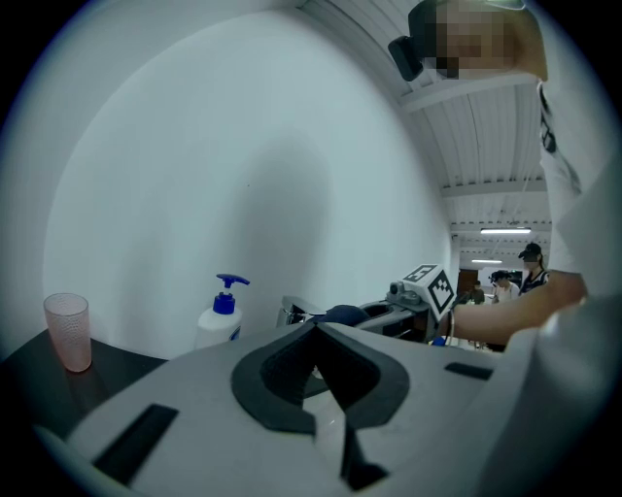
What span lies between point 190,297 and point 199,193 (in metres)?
0.20

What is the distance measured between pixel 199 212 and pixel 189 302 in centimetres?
17.0

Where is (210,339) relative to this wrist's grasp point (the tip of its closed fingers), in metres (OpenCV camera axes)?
(-0.134, 0.059, 0.032)

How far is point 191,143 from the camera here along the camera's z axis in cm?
20.3

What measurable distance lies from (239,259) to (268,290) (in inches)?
3.67

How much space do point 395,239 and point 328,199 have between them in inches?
17.94

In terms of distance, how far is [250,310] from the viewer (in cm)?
28.4

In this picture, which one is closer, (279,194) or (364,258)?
(279,194)

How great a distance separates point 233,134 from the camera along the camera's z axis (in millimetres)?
251

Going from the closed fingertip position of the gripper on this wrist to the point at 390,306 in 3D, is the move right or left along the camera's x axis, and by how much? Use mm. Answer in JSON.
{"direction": "right", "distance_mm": 122}

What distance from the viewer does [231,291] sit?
0.866ft

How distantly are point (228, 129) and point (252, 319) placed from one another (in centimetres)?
42.3

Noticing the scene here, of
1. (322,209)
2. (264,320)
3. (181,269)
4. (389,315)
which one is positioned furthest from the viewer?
(322,209)

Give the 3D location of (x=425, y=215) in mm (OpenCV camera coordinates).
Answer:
(958, -279, 1059)

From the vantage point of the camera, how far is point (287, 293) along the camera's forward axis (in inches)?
13.23

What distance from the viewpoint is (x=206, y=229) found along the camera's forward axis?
0.778ft

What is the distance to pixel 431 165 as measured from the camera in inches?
60.44

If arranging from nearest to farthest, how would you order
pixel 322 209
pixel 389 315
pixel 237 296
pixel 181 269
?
1. pixel 389 315
2. pixel 181 269
3. pixel 237 296
4. pixel 322 209

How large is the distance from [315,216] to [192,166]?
0.30m

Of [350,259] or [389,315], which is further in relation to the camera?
[350,259]

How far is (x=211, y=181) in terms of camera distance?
237 mm

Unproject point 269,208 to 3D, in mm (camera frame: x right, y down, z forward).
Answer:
(-95, -89, 310)

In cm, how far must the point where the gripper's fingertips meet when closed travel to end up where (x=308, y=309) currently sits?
13.7

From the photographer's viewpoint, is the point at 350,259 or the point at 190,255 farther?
the point at 350,259

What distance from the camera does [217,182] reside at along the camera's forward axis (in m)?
0.24

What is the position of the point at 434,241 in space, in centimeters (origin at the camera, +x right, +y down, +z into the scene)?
(128.6, -7.7, 128.6)

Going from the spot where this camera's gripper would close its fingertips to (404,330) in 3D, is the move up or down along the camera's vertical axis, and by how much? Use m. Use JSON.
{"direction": "down", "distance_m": 0.063}
